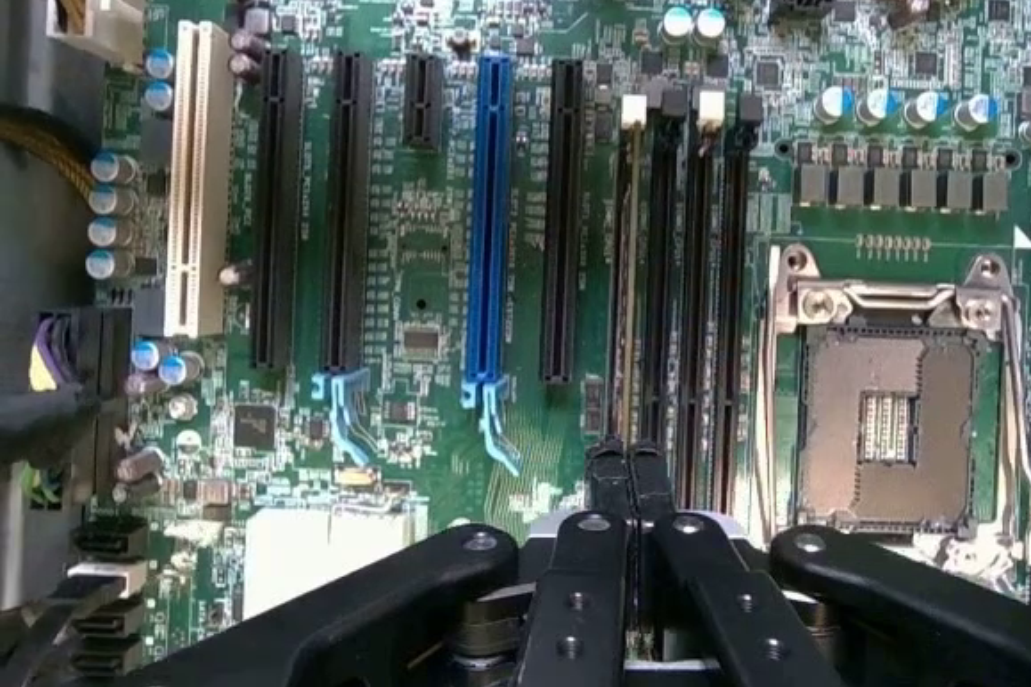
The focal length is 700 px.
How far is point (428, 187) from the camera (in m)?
0.202
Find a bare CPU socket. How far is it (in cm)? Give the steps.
Position in the image: (887, 410)
Edges: (882, 530), (893, 329)
Size in the image = √((893 - 882)² + (530 - 329)²) = 201 px
Physical size ≈ 5.7 cm
Depth = focal length × physical size / size in the image = 700 × 5.7 / 201 = 19.9 cm
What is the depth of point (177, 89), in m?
0.186
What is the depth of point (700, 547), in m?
0.105
